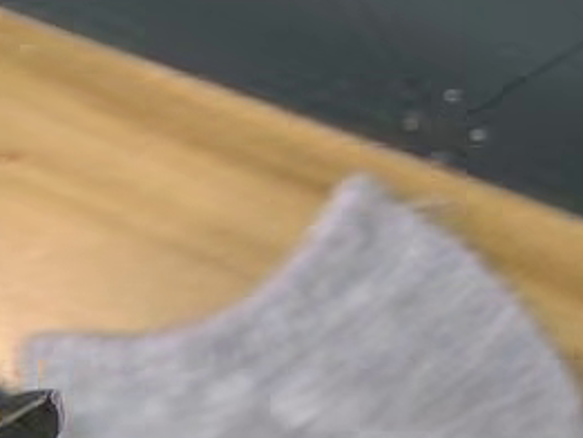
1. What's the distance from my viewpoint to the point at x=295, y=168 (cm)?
15.6 centimeters
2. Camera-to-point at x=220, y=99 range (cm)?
16.1 centimeters
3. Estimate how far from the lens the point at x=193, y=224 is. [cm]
15.5 centimeters
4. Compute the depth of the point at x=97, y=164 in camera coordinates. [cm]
15.9 centimeters
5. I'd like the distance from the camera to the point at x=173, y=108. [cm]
16.1 centimeters
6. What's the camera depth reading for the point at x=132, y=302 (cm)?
15.1 centimeters
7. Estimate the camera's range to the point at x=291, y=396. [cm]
14.4 centimeters
